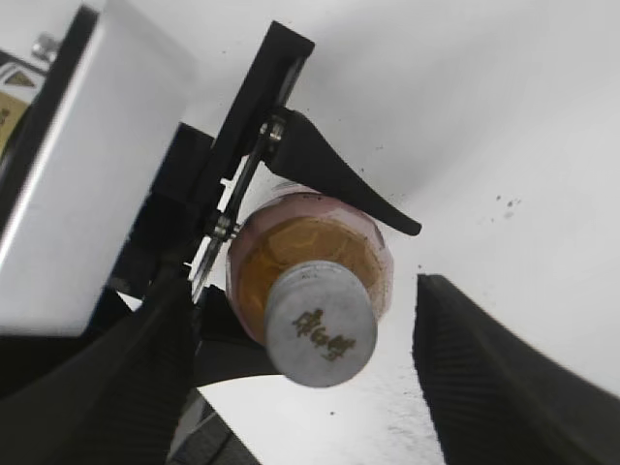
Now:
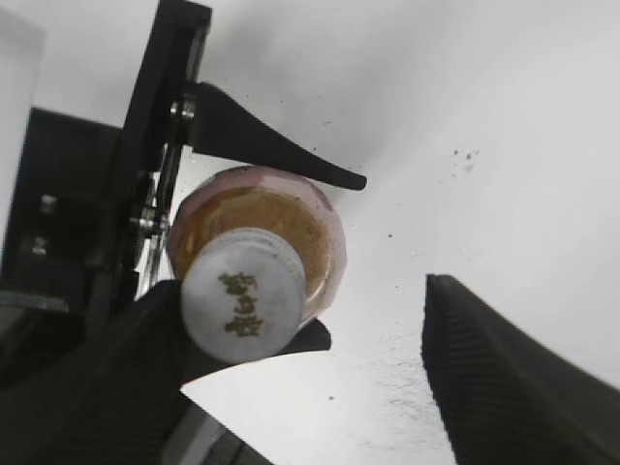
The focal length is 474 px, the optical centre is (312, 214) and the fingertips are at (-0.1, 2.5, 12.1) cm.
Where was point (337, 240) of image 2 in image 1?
[390, 283]
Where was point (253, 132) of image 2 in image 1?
[330, 166]
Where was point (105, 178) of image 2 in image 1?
[193, 181]
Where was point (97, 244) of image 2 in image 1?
[178, 243]
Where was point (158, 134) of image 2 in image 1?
[242, 149]
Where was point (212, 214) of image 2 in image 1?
[285, 236]
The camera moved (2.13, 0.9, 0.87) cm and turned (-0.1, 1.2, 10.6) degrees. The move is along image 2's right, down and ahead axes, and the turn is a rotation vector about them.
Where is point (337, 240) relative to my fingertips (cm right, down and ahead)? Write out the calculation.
In image 1: (390, 283)
Lens distortion: small
Corrected for the turn = (390, 283) rotated by (0.1, -1.2, -10.6) degrees = (391, 267)
Shift in x = 391 - 337 = 54 px
Pixels from centre = 391 - 312 = 79 px
Depth = (focal length × move right - pixels from centre × move ahead) / shift = (474 × 2.13 - 79 × 0.87) / 54 = (1009.62 - 68.73) / 54 = 940.89 / 54 = 17.4 cm
Right of the camera = (x - centre x) × depth / focal length = (337 - 312) × 17.4 / 474 = 0.9 cm
Down from the camera = (y - centre y) × depth / focal length = (240 - 214) × 17.4 / 474 = 1.0 cm
From the fingertips = (right, down, depth) - fingertips = (0.9, 1.0, 17.4) - (-0.1, 2.5, 12.1) = (1.0, -1.5, 5.3) cm
If I closed now, would that point be between the fingertips? no
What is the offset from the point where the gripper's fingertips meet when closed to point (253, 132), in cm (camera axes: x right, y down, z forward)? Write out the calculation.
In image 1: (330, 166)
Lens distortion: small
Corrected for the turn = (330, 166) rotated by (0.1, -1.2, -10.6) degrees = (311, 164)
Shift in x = 311 - 253 = 58 px
Pixels from centre = 311 - 312 = -1 px
Depth = (focal length × move right - pixels from centre × move ahead) / shift = (474 × 2.13 - (-1) × 0.87) / 58 = (1009.62 - (-0.87)) / 58 = 1010.49 / 58 = 17.4 cm
Right of the camera = (x - centre x) × depth / focal length = (253 - 312) × 17.4 / 474 = -2.2 cm
Down from the camera = (y - centre y) × depth / focal length = (132 - 214) × 17.4 / 474 = -3.0 cm
From the fingertips = (right, down, depth) - fingertips = (-2.2, -3.0, 17.4) - (-0.1, 2.5, 12.1) = (-2.1, -5.5, 5.3) cm
If I closed now, would that point be between the fingertips? no
